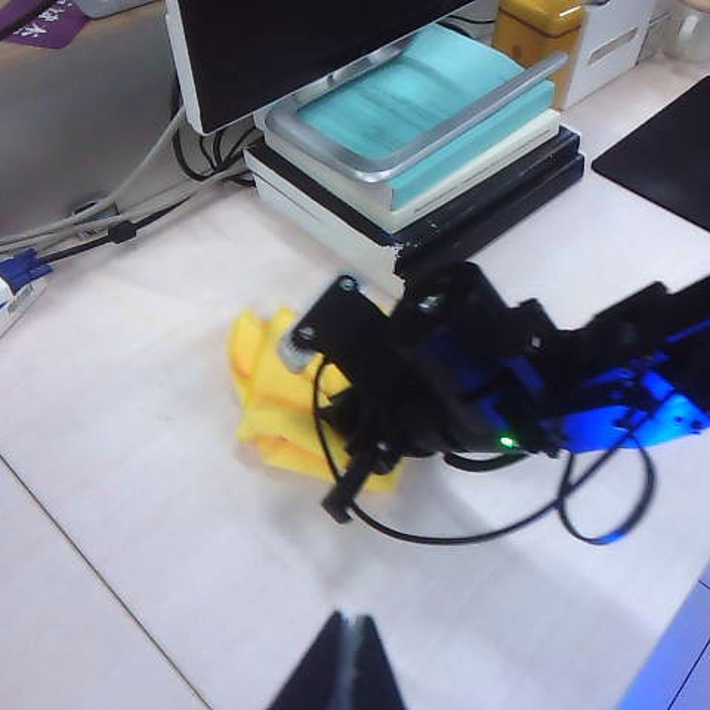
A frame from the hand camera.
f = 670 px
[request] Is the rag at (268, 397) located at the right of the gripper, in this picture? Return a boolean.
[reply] false
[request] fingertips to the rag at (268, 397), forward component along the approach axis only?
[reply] around 35.8 centimeters
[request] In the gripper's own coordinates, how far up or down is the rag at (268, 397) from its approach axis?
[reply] down by 19.0 centimeters
